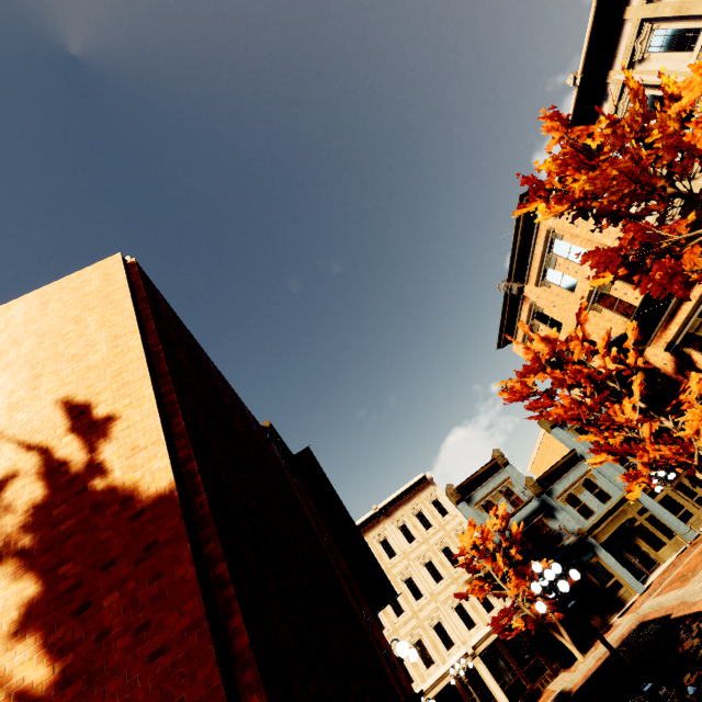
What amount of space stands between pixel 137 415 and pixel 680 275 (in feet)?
35.9

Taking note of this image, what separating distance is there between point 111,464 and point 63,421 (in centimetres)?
120

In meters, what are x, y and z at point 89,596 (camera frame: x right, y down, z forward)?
(-2.13, 2.00, 2.86)

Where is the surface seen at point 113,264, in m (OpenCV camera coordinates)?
(-4.77, -1.73, 7.05)

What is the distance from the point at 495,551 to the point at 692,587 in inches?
442

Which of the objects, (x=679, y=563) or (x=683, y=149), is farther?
(x=679, y=563)

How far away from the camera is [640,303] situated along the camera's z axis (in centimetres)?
1568

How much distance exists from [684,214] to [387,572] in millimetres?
25713

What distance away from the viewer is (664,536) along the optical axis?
2283cm

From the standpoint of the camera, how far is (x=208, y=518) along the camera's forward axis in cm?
333

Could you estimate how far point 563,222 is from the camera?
17.3m

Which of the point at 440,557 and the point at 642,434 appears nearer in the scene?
the point at 642,434

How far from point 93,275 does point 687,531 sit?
3371cm

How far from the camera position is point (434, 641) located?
72.8ft

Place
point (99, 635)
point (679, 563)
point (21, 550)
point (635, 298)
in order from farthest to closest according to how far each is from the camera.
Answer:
point (679, 563)
point (635, 298)
point (21, 550)
point (99, 635)

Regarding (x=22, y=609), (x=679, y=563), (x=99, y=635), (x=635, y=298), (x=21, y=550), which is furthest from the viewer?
(x=679, y=563)

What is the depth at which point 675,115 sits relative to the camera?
825 cm

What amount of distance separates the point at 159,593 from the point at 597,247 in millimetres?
10655

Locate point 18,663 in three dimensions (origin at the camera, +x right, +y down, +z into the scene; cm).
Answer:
(-251, 235, 264)

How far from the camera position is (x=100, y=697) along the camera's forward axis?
2402 mm

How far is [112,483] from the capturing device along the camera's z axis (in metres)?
3.55

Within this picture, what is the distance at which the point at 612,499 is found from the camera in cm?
2498
